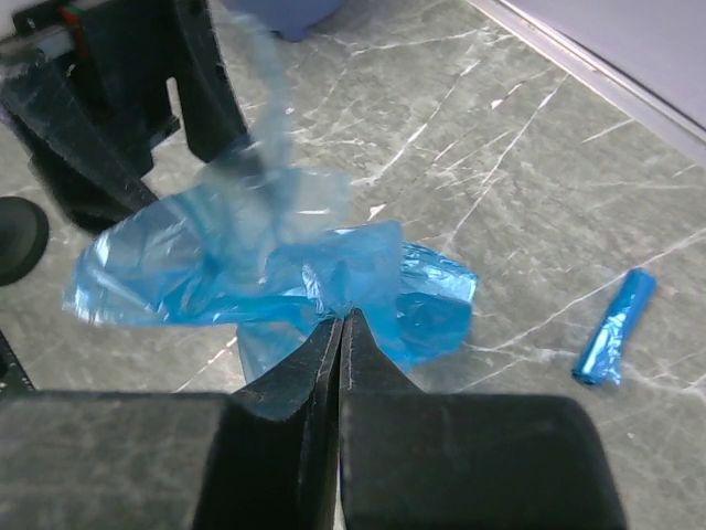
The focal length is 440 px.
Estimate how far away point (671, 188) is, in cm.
46.4
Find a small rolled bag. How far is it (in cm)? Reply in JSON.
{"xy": [614, 328], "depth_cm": 40.6}
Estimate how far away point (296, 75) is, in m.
0.56
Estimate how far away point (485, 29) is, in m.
0.55
